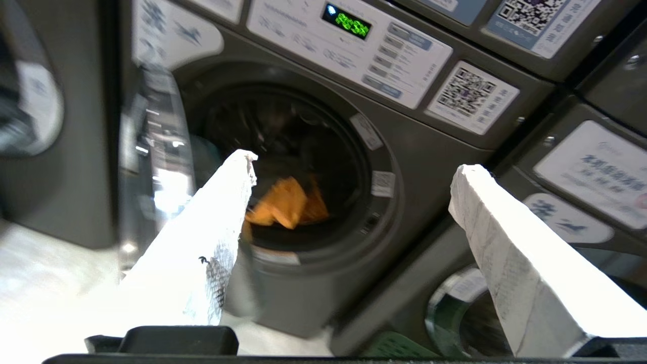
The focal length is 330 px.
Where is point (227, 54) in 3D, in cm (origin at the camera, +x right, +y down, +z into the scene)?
(-13.9, -19.7, 49.0)

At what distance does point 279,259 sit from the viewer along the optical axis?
34.11 inches

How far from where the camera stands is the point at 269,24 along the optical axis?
0.444 m

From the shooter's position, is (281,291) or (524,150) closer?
(524,150)

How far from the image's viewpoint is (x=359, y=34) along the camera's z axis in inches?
16.87

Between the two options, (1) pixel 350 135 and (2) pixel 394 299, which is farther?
(2) pixel 394 299

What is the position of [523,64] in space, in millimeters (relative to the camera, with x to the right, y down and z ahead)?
(261, -158, 421)

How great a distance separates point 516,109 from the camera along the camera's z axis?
0.471 meters

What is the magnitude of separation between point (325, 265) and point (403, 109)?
48.2 cm

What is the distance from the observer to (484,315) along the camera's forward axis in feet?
2.552

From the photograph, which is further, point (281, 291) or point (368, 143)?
point (281, 291)

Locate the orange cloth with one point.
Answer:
(286, 204)

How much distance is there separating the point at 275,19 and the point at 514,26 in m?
0.297

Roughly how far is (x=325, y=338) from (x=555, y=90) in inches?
38.39

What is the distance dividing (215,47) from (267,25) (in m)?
0.092

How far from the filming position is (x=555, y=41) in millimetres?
396

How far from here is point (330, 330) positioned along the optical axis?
44.63 inches

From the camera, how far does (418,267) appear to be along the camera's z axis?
76.7cm
